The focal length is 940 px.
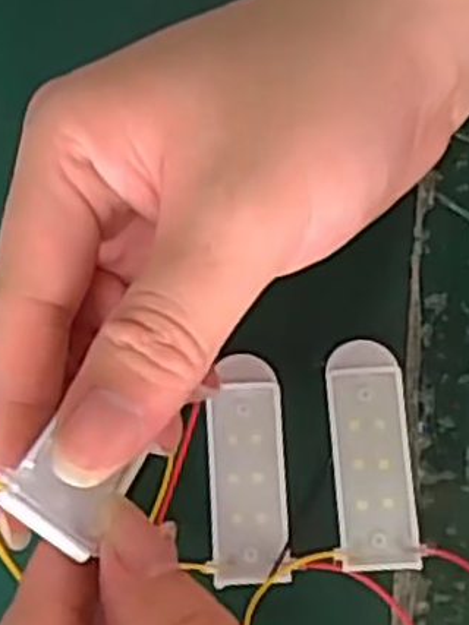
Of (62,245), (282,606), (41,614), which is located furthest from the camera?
(282,606)

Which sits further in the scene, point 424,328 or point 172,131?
point 424,328

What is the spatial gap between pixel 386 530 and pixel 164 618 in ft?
0.323

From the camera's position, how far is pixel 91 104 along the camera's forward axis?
19.0 cm

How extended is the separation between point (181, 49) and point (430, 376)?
117mm

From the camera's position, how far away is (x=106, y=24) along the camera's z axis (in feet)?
0.958

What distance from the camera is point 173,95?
18.5cm

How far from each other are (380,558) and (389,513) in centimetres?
1.2

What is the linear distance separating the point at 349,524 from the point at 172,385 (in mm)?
91

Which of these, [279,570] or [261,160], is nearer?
[261,160]

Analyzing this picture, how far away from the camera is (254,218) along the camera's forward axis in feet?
0.581

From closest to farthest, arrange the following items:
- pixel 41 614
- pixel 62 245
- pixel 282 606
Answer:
1. pixel 41 614
2. pixel 62 245
3. pixel 282 606

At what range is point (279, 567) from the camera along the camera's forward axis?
250 mm

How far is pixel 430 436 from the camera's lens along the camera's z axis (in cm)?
25.9

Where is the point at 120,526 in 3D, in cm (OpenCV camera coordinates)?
(-2.1, 3.9, 17.6)

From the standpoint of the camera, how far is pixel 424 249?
0.864ft

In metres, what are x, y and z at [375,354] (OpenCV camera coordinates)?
(0.038, 0.011, 0.257)

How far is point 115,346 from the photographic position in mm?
179

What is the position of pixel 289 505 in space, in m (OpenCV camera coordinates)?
(0.014, 0.050, 0.252)

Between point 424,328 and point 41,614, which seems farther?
point 424,328

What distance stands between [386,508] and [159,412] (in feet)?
0.308

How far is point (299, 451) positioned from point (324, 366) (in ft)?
0.077

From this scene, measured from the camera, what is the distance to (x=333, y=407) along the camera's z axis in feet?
0.836
